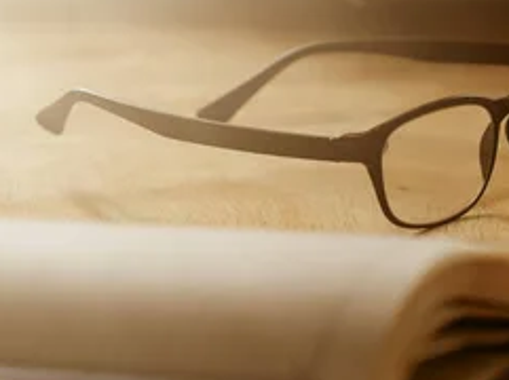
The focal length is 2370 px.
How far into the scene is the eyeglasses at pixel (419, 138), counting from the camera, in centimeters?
75.8 cm.

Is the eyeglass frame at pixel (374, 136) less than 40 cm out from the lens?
Nope.

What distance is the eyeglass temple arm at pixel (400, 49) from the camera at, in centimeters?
80.2 cm.

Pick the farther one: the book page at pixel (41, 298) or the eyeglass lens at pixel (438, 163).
The eyeglass lens.

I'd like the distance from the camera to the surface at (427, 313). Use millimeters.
508 mm.

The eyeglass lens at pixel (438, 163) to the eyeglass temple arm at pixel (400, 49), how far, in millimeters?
84 mm.

